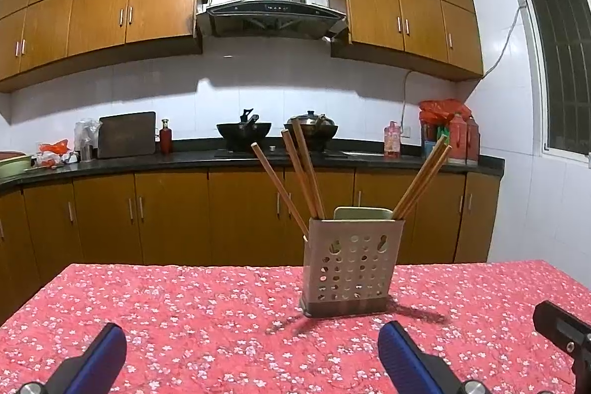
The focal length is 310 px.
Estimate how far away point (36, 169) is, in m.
1.682
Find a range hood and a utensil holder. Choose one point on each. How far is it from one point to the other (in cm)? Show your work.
Range hood: at (272, 9), depth ~ 133.2 cm
Utensil holder: at (352, 250), depth ~ 39.0 cm
Offset across the image ~ 128.8 cm
Depth offset = 133.2 - 39.0 = 94.2 cm
Total distance = sqrt(offset across the image**2 + depth offset**2) = sqrt(128.8**2 + 94.2**2) = 159.6 cm
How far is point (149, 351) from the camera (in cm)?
34.1
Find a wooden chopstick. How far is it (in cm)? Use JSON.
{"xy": [286, 135], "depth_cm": 31.8}
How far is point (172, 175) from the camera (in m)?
1.470
